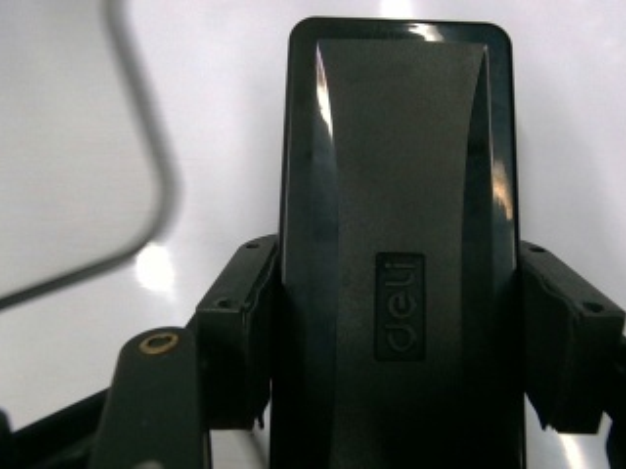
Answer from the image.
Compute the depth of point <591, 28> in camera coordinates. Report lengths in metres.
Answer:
approx. 0.121 metres
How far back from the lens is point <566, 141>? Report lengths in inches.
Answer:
approx. 4.6 inches
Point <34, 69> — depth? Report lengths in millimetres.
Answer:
approx. 126 millimetres
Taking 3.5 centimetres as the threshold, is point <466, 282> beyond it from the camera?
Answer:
yes
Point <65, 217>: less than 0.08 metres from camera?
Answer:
no
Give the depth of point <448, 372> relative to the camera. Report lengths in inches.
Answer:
approx. 2.8 inches
